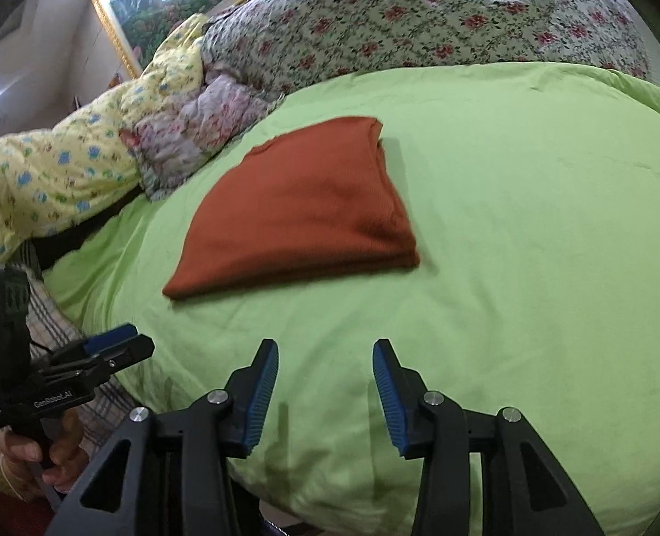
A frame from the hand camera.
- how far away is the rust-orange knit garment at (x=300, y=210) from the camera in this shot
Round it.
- 9 in or so.
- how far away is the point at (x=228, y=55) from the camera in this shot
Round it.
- 23 in or so.
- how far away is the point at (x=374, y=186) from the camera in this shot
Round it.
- 8 in or so.
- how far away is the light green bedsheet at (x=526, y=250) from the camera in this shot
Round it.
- 6 in or so.
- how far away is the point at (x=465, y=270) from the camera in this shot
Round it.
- 6 in or so.
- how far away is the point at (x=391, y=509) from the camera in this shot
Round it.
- 3 in or so.
